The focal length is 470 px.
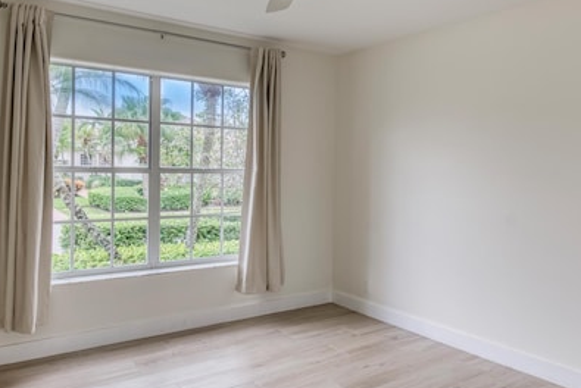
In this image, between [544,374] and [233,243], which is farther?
[233,243]

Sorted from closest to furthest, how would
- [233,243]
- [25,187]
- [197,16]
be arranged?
[25,187] → [197,16] → [233,243]

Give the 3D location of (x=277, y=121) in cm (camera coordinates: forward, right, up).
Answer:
(413, -12, 65)

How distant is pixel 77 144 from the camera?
11.1ft

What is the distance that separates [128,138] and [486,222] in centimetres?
277

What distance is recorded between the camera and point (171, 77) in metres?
3.74

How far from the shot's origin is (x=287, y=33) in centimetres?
395

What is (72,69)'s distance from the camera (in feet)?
11.0

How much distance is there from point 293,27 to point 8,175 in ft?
7.75

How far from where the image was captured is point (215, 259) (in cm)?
410

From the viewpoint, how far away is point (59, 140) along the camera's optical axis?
3.33 metres

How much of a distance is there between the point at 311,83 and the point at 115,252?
2.35 m

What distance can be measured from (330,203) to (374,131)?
87 cm

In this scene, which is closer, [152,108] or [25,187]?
[25,187]

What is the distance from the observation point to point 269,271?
415cm

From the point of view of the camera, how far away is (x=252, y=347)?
352 centimetres

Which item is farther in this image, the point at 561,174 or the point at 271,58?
the point at 271,58

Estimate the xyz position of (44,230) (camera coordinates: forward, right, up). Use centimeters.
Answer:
(308, -164, -24)

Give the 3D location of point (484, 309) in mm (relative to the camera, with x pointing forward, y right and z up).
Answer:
(3451, 1406, -835)

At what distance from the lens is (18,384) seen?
9.27 ft

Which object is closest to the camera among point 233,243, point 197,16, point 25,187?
point 25,187

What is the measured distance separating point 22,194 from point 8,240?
0.99ft

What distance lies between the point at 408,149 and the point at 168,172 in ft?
6.63
